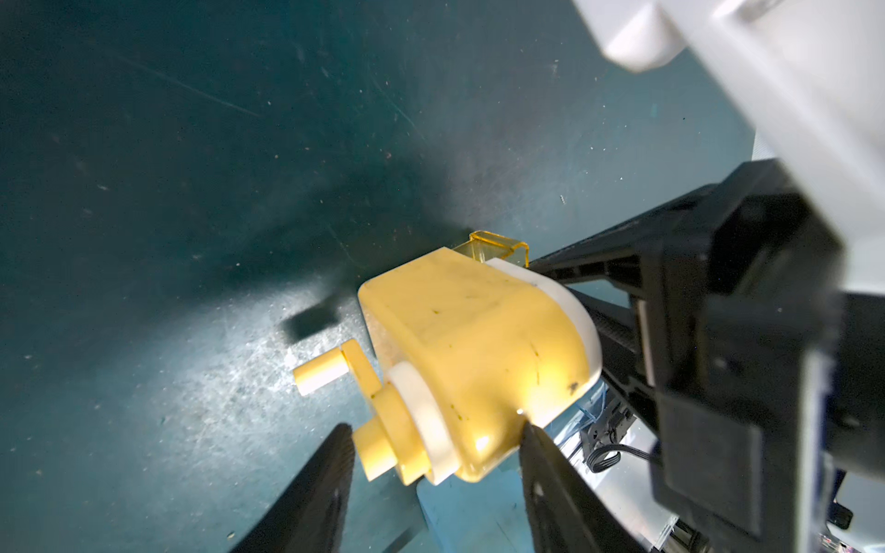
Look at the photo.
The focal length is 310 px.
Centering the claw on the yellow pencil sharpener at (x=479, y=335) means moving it 1 centimetre right and 3 centimetres up.
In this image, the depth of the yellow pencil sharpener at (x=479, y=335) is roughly 9 centimetres.
